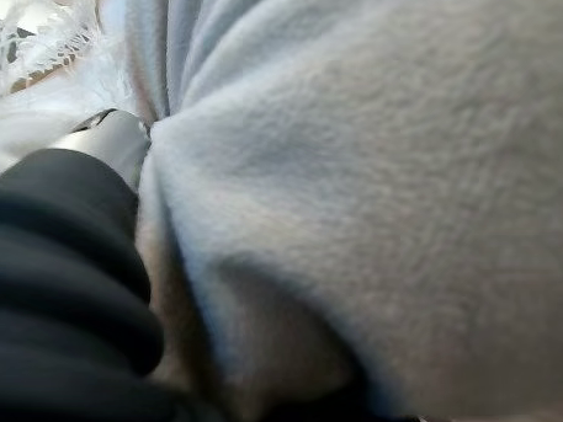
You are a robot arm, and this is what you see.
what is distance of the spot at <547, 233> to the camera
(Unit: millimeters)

around 61 millimeters

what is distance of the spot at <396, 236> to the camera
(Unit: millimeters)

around 61 millimeters

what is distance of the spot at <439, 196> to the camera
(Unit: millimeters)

around 60 millimeters

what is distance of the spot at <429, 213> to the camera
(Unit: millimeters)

around 61 millimeters

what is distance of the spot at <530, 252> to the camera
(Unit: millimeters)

around 61 millimeters

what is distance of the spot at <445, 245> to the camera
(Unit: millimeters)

around 61 millimeters

